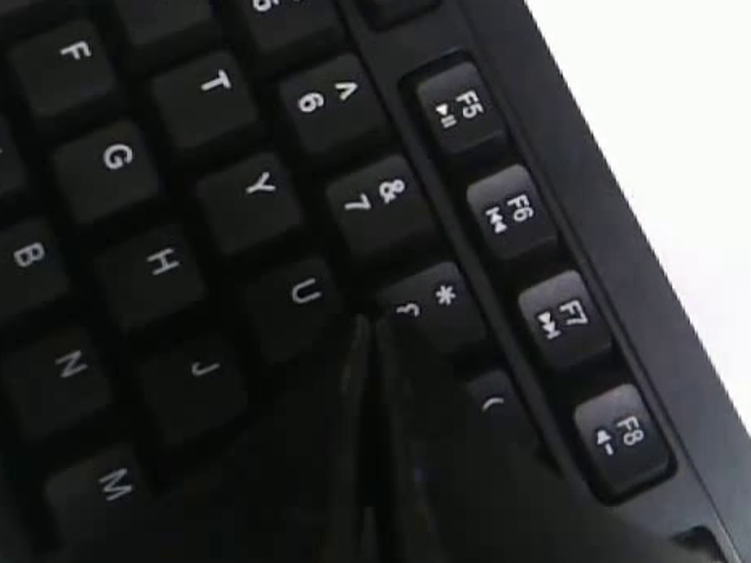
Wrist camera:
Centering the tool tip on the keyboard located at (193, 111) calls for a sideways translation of 2.9 centimetres to the left.
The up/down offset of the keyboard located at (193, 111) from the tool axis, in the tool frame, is 4.0 centimetres up.
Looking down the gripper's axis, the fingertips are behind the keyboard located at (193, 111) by 2.6 centimetres.
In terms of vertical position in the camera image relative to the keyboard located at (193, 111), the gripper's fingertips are further down.
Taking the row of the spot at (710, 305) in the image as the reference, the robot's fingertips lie below it.
